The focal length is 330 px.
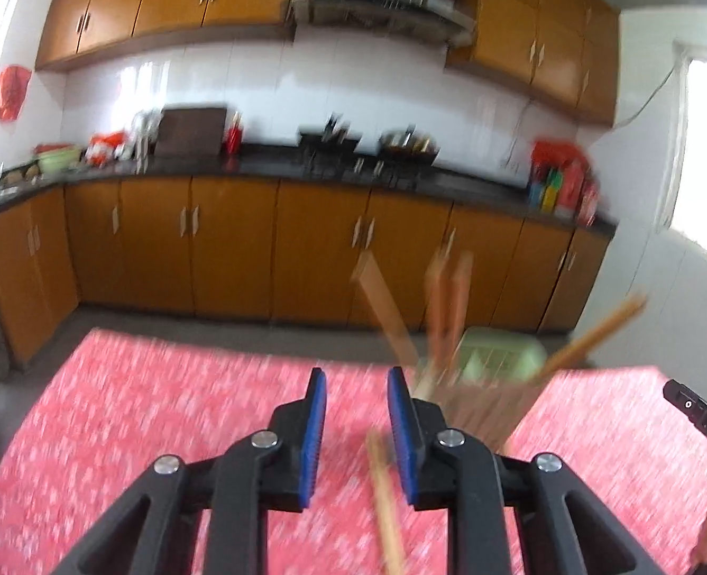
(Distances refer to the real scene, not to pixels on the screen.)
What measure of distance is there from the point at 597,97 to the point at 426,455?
2.299m

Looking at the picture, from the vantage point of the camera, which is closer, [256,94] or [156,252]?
[156,252]

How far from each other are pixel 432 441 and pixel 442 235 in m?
1.438

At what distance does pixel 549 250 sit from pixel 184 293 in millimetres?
1882

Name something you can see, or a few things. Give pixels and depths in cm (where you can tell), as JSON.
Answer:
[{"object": "loose chopstick", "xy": [389, 525], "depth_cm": 24.4}, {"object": "red floral tablecloth", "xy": [157, 413], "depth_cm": 31.3}, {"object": "green perforated utensil holder", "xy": [496, 371]}]

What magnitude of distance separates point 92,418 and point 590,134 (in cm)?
268.9

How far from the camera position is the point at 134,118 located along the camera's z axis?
1341mm

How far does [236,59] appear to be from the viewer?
141.0cm

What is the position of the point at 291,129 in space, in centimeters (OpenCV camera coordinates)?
(-34.8, -88.0, 164.3)

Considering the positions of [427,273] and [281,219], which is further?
[427,273]

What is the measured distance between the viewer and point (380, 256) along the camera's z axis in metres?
1.444

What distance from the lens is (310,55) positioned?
57.44 inches

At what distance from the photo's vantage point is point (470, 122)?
5.633ft

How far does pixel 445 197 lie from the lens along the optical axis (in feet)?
4.435

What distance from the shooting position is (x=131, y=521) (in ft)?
0.145

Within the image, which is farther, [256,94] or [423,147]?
[256,94]

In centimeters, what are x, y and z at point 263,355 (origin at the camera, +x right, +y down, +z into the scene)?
(-39.6, 29.6, 136.5)

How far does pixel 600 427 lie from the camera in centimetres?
38.2
